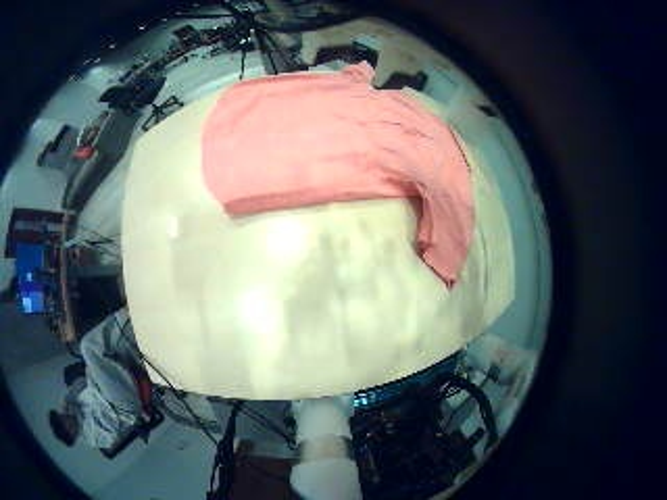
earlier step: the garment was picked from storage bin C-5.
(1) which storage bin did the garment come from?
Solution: bin C-5
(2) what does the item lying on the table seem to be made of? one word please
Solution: fabric
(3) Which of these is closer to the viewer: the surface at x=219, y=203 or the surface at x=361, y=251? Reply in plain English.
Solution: Pretty sure it's the surface at x=361, y=251.
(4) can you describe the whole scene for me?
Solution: a pink piece of clothing, seemingly a shirt, is lying partly folded on a pale, cream-coloured table seen through a fisheye lens. around the table there's a cluttered room with cables, equipment and a lit blue screen on the left. a person seems to be sitting at the lower left, and a whitish cylindrical part pokes in at the bottom.
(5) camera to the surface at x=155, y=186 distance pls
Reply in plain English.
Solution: Maybe 27.4 centimeters.
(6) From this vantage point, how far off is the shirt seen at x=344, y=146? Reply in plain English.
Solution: Approximately 20.6 centimeters.
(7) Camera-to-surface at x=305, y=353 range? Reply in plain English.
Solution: The camera is 23.3 centimeters from the surface at x=305, y=353.
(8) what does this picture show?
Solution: a fisheye view of a pale table with a garment spread on it in a cluttered room.
